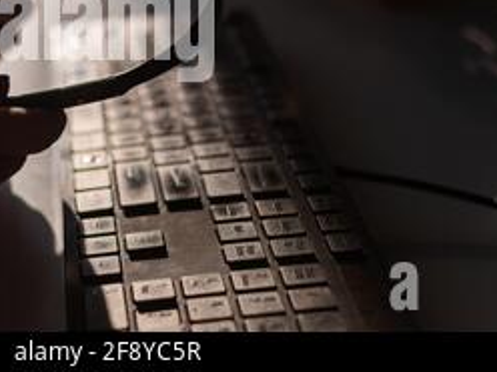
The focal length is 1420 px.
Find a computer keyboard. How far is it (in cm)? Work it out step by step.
Location: (211, 211)
Edge pixels: (67, 135), (399, 323)
Size in the image = √((399 − 67)² + (323 − 135)²) = 382 px
Physical size ≈ 17.2 cm
Distance = focal length × physical size ÷ size in the image = 1420 × 17.2 ÷ 382 = 63.9 cm
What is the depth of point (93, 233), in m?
0.632
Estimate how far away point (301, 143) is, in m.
0.697
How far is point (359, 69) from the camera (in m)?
0.876
